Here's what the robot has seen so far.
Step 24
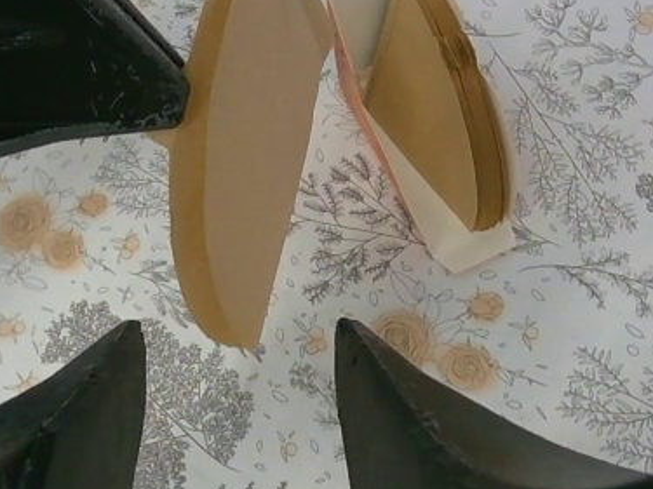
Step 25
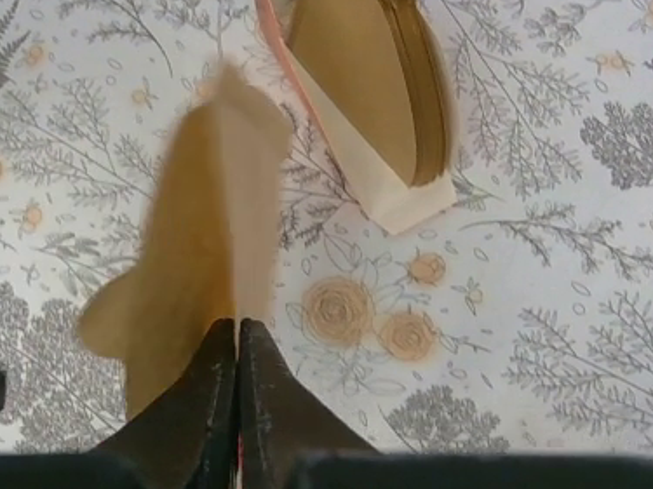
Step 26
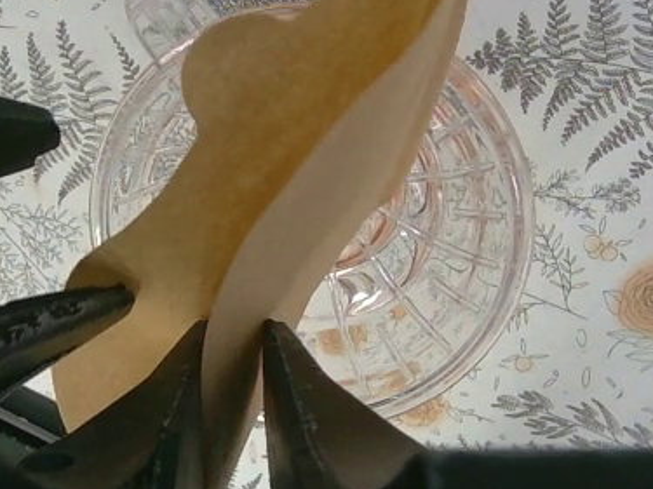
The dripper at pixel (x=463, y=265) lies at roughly 38.2 centimeters from the camera.
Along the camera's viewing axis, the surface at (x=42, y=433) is 43.6 centimeters out.
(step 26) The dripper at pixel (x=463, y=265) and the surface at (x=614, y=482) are 35.2 centimeters apart.
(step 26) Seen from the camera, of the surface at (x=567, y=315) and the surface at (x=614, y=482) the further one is the surface at (x=567, y=315).
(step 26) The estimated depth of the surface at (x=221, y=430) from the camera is 13.8 centimeters.
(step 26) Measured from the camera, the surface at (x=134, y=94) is 36.1 centimeters away.
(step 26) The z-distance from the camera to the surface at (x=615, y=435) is 40.9 centimeters.
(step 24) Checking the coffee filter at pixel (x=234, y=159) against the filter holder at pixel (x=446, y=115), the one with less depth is the coffee filter.
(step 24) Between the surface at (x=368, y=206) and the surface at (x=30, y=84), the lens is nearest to the surface at (x=30, y=84).
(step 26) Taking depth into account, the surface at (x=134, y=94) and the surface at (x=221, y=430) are 26.6 centimeters apart.
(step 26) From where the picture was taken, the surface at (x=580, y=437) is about 41.1 centimeters away.
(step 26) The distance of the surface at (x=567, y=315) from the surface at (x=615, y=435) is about 8.2 centimeters.
